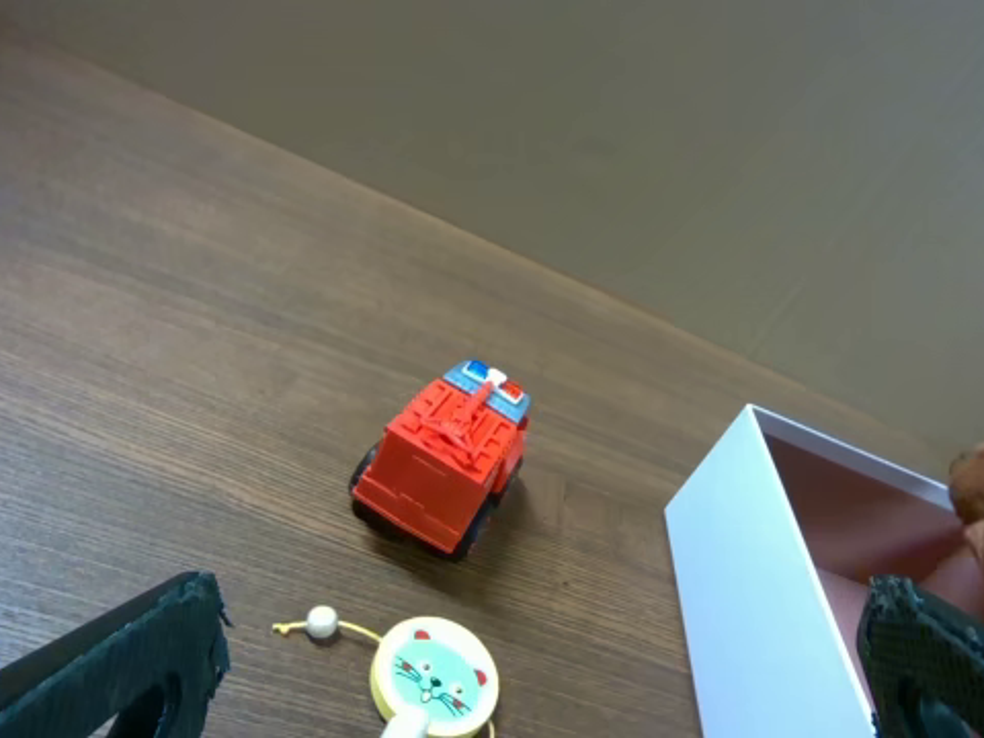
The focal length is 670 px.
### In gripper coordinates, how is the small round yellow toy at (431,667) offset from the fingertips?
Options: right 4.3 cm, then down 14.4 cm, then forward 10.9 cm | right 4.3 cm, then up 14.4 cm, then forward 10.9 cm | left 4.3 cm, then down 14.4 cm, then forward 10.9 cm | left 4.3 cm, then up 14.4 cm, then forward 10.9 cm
left 4.3 cm, then down 14.4 cm, then forward 10.9 cm

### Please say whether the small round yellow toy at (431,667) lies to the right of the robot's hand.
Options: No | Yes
No

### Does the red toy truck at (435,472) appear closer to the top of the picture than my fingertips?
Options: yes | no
yes

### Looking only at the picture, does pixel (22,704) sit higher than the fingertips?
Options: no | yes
no

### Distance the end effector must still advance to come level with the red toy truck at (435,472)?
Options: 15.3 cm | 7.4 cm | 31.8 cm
15.3 cm

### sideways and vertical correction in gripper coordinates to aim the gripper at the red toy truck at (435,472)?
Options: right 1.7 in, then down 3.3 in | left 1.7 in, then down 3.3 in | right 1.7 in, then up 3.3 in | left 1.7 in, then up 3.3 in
left 1.7 in, then down 3.3 in

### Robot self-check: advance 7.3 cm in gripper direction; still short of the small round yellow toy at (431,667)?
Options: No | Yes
Yes

